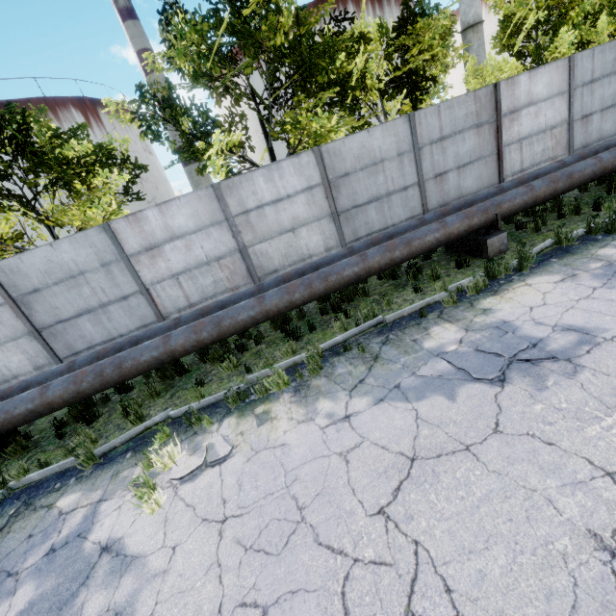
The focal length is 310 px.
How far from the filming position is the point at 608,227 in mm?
6520

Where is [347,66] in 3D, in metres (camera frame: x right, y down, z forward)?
(1.30, -7.84, 10.02)

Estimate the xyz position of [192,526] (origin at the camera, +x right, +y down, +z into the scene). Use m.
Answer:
(-1.37, 2.62, 3.68)

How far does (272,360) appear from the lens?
257 inches

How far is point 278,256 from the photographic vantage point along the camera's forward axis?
912 centimetres

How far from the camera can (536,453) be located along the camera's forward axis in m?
3.14

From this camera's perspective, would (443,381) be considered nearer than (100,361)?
Yes

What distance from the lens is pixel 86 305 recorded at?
8195 millimetres

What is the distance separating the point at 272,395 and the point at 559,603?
13.5 feet

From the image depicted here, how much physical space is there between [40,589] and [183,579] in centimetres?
195

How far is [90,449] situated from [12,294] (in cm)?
507

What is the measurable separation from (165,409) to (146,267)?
404 centimetres

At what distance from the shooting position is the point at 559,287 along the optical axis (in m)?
5.52

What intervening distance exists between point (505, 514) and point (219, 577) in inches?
111

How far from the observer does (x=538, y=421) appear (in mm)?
3443

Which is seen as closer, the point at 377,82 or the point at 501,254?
the point at 501,254

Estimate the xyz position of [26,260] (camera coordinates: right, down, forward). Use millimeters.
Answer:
(-6895, -1167, 7543)

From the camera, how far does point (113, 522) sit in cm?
413

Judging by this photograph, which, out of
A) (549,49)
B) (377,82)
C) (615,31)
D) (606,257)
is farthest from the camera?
(615,31)

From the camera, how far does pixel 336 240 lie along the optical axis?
9430mm

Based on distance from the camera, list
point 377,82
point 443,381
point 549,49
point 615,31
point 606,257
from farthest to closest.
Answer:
1. point 615,31
2. point 549,49
3. point 377,82
4. point 606,257
5. point 443,381

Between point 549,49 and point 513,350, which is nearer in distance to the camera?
point 513,350

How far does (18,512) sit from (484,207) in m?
10.5
